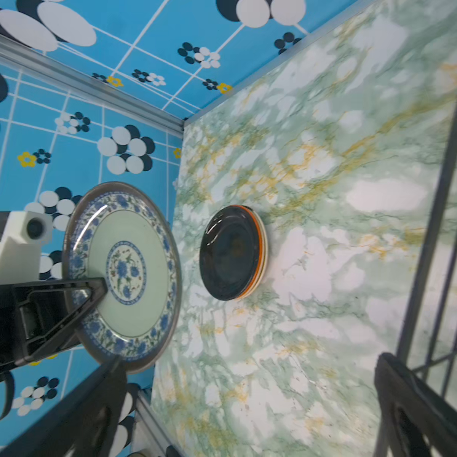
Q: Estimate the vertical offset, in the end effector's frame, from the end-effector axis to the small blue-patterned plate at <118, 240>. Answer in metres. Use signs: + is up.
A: -0.03
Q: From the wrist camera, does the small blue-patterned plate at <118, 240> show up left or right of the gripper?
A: left
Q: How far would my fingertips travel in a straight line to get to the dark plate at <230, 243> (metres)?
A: 0.35
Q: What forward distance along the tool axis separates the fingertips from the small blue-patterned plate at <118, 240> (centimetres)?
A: 14
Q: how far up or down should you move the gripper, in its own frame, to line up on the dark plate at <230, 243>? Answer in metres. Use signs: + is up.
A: -0.14
